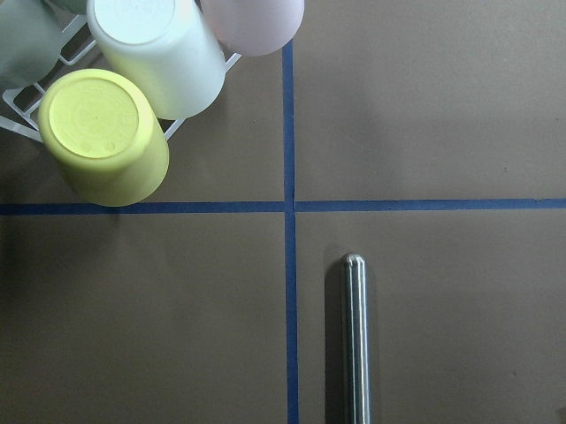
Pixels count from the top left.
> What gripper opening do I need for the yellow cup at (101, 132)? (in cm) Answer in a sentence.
The estimated width of the yellow cup at (101, 132) is 6cm.
